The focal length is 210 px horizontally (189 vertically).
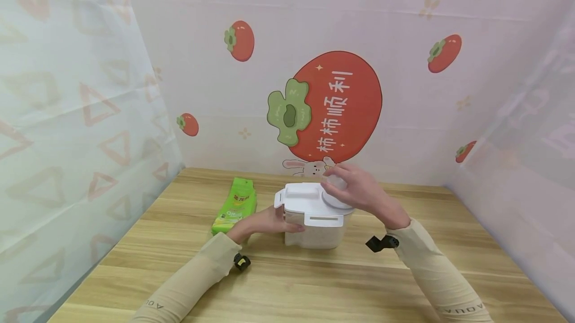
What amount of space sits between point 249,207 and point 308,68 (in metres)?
0.462

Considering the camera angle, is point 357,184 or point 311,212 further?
point 311,212

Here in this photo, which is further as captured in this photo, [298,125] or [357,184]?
[298,125]

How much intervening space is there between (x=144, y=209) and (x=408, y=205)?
84.5 centimetres

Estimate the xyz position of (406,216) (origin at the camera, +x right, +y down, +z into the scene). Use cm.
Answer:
(21.4, 10.9, 37.9)

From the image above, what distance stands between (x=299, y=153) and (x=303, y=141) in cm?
5.6

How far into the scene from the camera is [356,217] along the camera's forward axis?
1.952 ft

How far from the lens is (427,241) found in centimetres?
35.2

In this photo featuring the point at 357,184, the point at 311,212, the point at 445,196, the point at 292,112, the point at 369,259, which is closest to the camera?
the point at 357,184

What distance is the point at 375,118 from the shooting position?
2.027 ft

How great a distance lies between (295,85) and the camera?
0.585 meters

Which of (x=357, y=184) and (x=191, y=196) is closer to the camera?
(x=357, y=184)

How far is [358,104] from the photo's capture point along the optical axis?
1.974 ft

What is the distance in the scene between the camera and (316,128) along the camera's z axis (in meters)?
0.671

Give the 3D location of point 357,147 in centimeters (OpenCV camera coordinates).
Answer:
(22.9, -5.1, 69.4)

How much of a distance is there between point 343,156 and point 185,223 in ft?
1.786

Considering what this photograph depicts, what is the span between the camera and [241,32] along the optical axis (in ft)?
1.627

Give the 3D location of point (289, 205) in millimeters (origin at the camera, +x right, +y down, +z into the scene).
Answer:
(2, 104, 451)

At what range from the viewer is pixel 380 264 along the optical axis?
499mm

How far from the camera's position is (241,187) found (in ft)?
2.319

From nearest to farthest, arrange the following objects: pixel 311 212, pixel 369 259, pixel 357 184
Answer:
pixel 357 184 < pixel 311 212 < pixel 369 259

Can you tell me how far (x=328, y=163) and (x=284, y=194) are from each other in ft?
1.050

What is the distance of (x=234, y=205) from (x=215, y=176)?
190 millimetres
